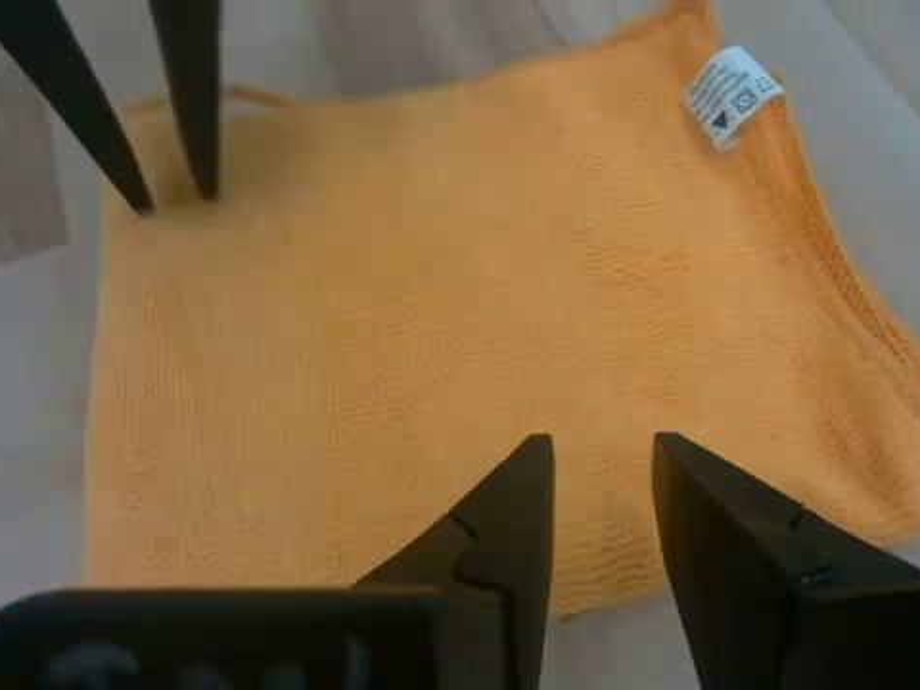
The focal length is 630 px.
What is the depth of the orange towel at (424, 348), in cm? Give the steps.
Physical size ≈ 20.1 cm
Opposite edges: (90, 418), (846, 260)
Size in the image = √((846 - 90)² + (418 - 260)²) = 772 px
Distance = focal length · physical size / size in the image = 630 · 20.1 / 772 = 16.4 cm
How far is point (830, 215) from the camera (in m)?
0.187
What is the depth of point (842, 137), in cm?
20.0
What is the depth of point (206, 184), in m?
0.156
